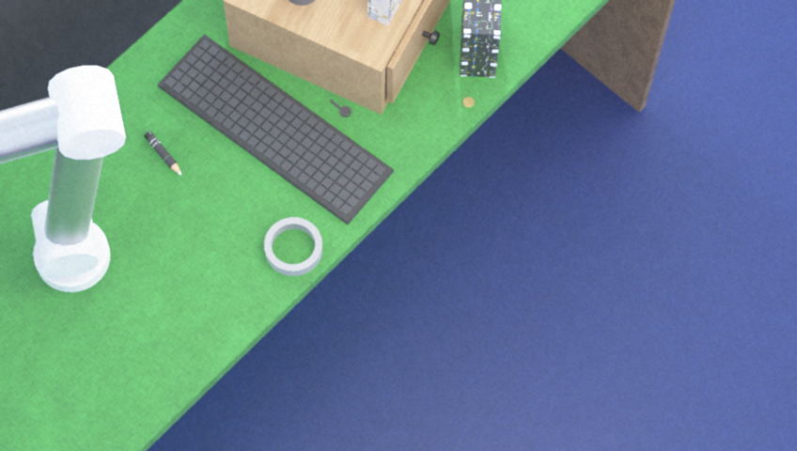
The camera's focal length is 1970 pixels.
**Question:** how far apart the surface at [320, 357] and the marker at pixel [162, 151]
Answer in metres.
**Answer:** 0.88

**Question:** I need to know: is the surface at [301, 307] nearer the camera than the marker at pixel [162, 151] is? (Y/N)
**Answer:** N

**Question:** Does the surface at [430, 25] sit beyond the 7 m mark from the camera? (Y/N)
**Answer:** N

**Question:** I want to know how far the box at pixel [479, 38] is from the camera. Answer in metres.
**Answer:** 3.41

